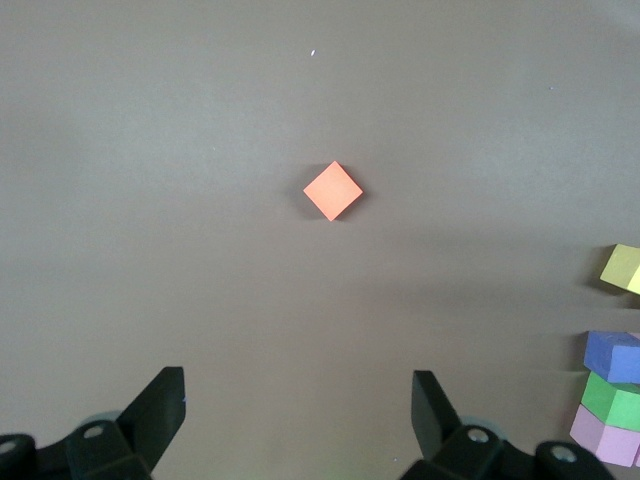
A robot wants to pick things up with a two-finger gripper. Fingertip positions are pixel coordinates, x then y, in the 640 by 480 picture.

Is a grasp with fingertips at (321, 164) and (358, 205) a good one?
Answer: Yes

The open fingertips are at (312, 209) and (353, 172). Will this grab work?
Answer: Yes

